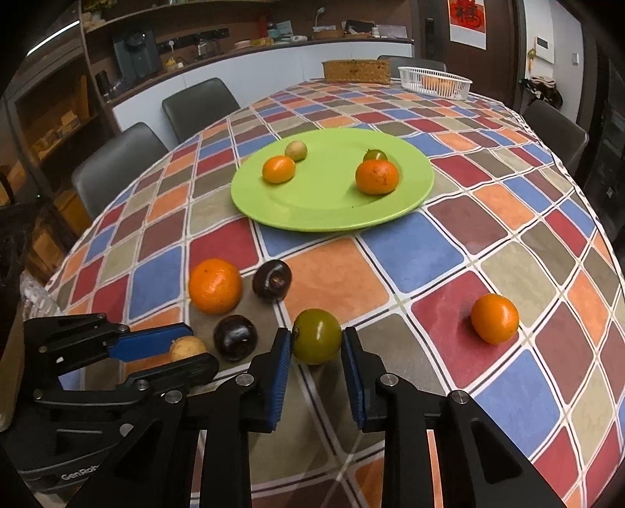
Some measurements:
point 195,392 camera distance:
0.129 m
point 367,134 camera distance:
0.289 m
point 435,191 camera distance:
0.225 m
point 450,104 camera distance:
0.478 m
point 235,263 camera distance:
0.196 m
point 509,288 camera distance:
0.145 m
